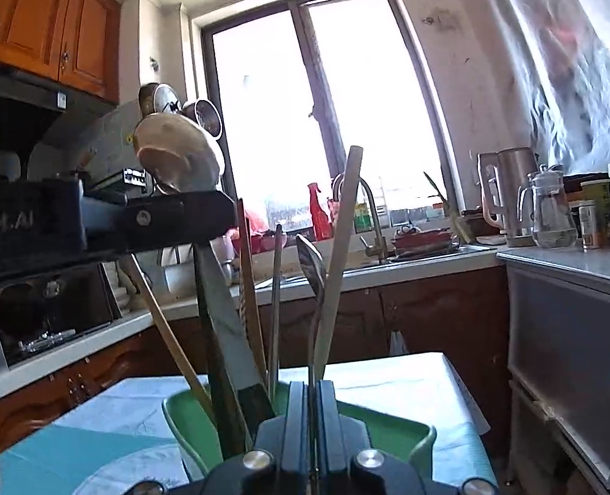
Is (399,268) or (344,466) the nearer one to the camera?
(344,466)

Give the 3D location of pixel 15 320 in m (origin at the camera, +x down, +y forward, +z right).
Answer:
(0.174, 0.745, -0.846)

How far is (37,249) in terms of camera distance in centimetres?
9.8

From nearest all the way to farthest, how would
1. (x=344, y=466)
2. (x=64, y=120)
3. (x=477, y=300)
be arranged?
1. (x=344, y=466)
2. (x=477, y=300)
3. (x=64, y=120)

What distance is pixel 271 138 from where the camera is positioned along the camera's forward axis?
1.892 metres

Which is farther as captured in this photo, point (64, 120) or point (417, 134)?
point (417, 134)

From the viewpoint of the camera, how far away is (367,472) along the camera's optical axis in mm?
66

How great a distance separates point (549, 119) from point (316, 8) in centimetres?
155.2

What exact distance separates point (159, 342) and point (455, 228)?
1261 millimetres

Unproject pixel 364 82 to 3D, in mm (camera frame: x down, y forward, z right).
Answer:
(-955, 1834, 329)

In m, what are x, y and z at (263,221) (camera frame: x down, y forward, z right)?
(-0.144, 1.910, -0.226)

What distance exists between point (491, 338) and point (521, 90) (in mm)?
1244

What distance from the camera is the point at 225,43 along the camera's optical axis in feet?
6.187

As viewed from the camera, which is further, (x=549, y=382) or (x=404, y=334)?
(x=404, y=334)

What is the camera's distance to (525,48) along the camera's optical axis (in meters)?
1.175

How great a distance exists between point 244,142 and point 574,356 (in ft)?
6.002

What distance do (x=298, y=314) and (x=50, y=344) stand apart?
0.758 meters

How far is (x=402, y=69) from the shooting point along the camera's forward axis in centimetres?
180.2

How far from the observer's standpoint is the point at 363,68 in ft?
5.999

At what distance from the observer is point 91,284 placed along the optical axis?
100.6 centimetres

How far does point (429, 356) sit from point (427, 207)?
1.418 metres

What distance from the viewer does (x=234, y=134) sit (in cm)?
191.6

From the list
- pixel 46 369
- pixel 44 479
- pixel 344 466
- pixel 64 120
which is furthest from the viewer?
pixel 64 120
